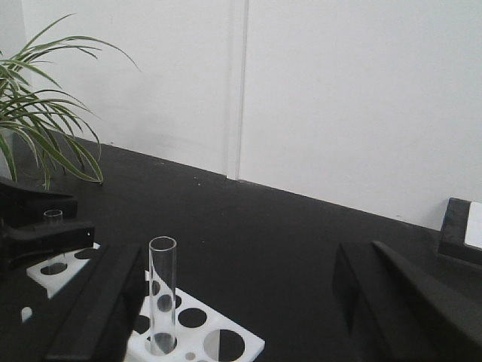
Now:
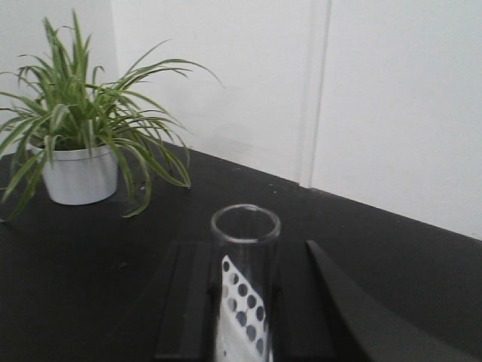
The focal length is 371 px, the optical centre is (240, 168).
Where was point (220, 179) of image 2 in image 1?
[139, 173]
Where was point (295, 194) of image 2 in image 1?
[222, 186]
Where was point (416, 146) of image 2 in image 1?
[339, 129]
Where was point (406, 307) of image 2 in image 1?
[329, 290]
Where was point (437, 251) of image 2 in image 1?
[362, 234]
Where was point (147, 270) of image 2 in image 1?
hidden
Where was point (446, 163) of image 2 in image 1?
[368, 144]
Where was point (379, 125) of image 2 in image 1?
[303, 109]
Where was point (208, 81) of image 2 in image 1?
[126, 69]
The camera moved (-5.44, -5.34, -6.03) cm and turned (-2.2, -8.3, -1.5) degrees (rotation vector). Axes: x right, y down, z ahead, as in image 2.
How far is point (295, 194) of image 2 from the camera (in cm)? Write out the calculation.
Same point in image 1: (222, 186)
Lens distortion: small
Without the rotation = (222, 186) rotated by (2.2, 8.3, 1.5) degrees = (276, 172)
Disparity in y = 172 - 194 = -22 px
Pixels from centre = 172 - 168 = 4 px
Depth = (focal length * move down - pixels from centre * move ahead) / disparity = (371 * (-5.34) - 4 * (-6.03)) / (-22) = (-1981.14 - (-24.12)) / (-22) = -1957.02 / (-22) = 89.0 cm
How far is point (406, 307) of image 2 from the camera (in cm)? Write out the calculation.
Same point in image 1: (329, 290)
Lens distortion: small
Without the rotation = (329, 290) rotated by (2.2, 8.3, 1.5) degrees = (384, 283)
Disparity in y = 283 - 307 = -24 px
Pixels from centre = 283 - 168 = 115 px
Depth = (focal length * move down - pixels from centre * move ahead) / disparity = (371 * (-5.34) - 115 * (-6.03)) / (-24) = (-1981.14 - (-693.45)) / (-24) = -1287.69 / (-24) = 53.7 cm
